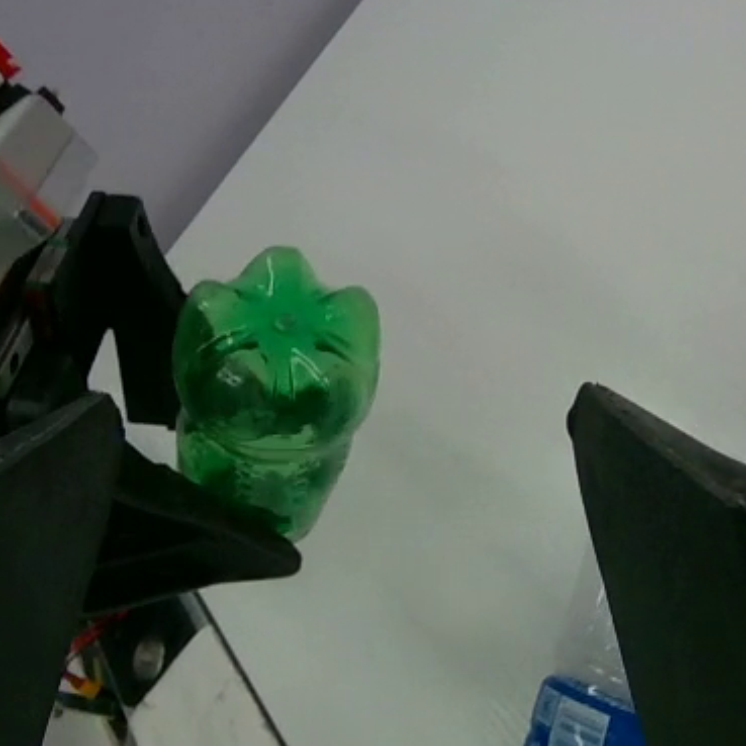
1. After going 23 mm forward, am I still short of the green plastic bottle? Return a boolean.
True
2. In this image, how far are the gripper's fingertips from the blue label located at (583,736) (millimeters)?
Approximately 247 mm
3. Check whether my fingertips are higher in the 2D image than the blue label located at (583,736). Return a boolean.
True
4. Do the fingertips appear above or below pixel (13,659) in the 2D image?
Above
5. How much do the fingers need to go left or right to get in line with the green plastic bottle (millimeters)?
Left: 22 mm
